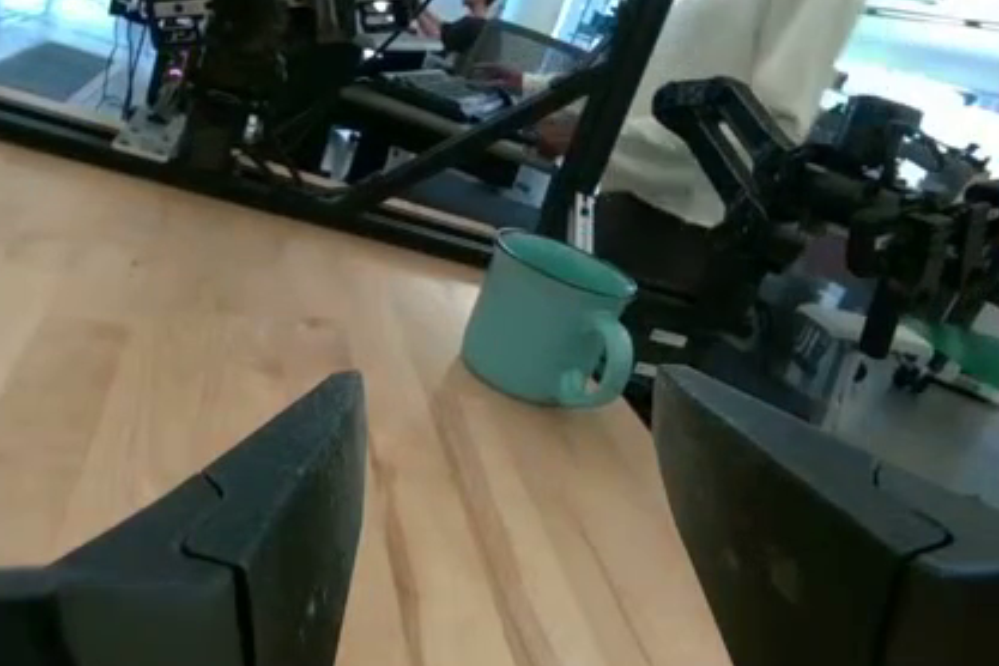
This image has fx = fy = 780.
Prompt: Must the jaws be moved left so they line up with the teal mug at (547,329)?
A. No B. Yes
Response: A. No

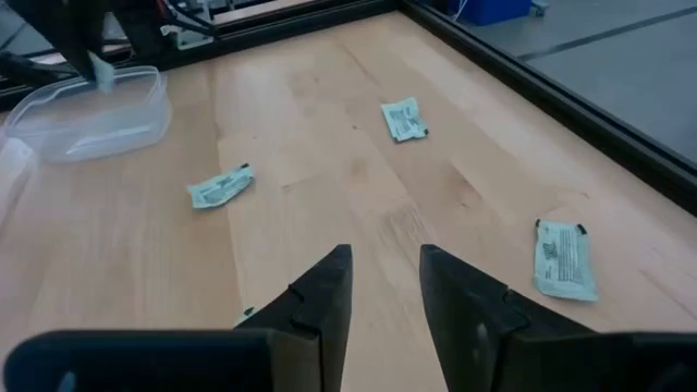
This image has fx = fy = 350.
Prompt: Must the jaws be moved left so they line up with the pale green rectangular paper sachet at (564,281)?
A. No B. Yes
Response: A. No

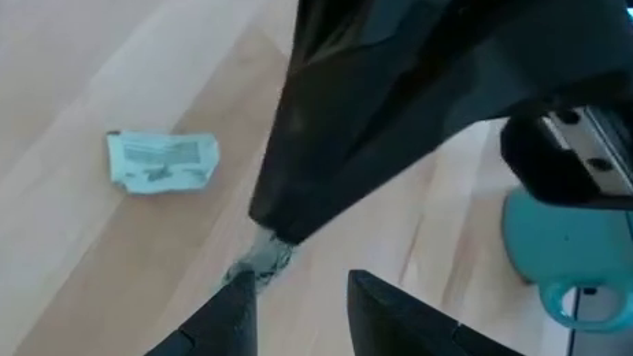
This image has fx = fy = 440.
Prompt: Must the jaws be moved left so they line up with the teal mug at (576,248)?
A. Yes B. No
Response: B. No

